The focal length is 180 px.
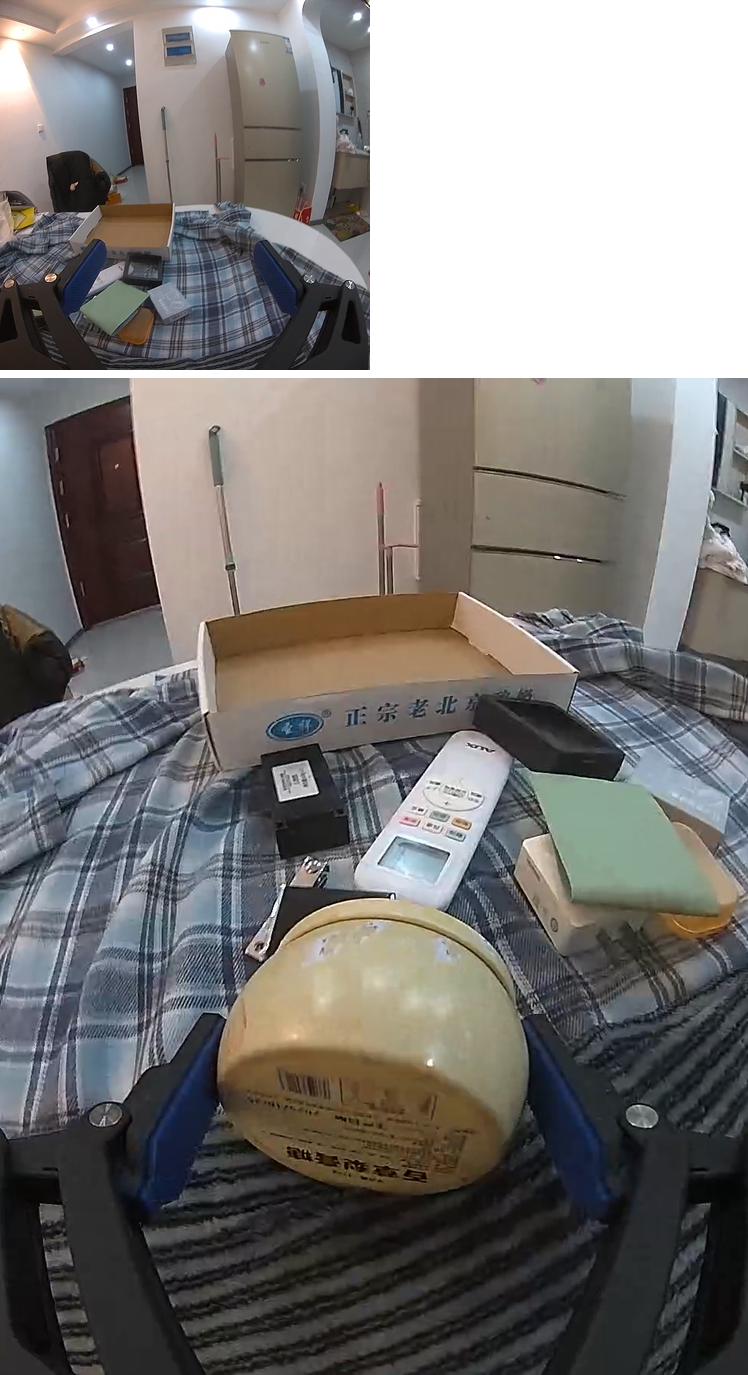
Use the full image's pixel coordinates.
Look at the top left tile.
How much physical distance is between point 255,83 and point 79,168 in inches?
64.06

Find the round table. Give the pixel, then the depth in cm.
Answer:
[293, 227], 39.2 cm

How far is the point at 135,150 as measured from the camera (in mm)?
4446

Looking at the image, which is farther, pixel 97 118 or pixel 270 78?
pixel 97 118

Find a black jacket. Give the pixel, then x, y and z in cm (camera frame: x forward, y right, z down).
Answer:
(77, 176), at (138.6, -98.4, -8.1)

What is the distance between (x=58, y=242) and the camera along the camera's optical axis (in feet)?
1.214

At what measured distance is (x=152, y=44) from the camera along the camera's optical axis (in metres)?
1.389

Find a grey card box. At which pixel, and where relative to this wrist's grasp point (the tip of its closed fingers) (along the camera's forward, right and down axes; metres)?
(169, 303), offset (0.086, -0.017, 0.133)

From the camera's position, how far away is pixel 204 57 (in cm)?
141.2

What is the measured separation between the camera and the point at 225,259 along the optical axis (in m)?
0.322

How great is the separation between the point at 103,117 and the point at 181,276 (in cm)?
359.8

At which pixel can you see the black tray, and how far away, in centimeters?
[142,269], 28.5 centimeters

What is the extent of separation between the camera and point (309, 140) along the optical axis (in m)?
1.345

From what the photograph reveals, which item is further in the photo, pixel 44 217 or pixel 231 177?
pixel 231 177

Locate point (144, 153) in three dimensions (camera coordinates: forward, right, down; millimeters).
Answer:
(1788, -421, -335)

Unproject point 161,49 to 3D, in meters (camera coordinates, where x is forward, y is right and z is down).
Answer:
(1.406, -0.224, -1.410)

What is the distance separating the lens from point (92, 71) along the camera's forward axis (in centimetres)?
248.8

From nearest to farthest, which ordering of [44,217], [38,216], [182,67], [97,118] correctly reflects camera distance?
1. [44,217]
2. [38,216]
3. [182,67]
4. [97,118]

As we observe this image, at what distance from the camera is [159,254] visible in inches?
12.62

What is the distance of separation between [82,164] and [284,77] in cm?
186.2

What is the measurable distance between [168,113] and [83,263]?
5.717ft
